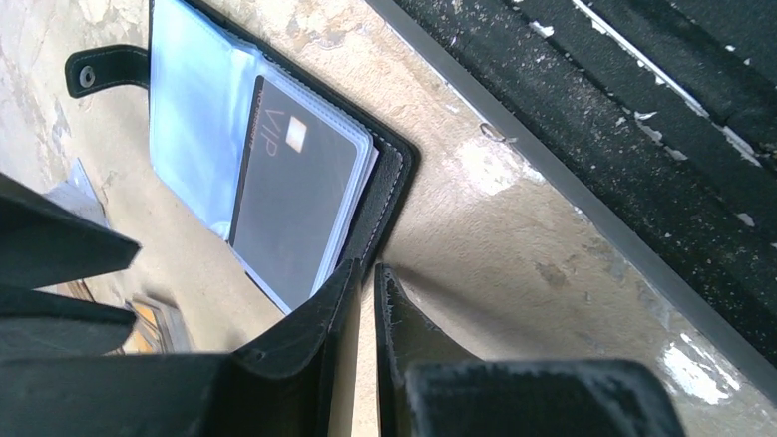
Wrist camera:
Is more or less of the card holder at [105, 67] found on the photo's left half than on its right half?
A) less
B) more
B
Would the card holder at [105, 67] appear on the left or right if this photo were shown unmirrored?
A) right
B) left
B
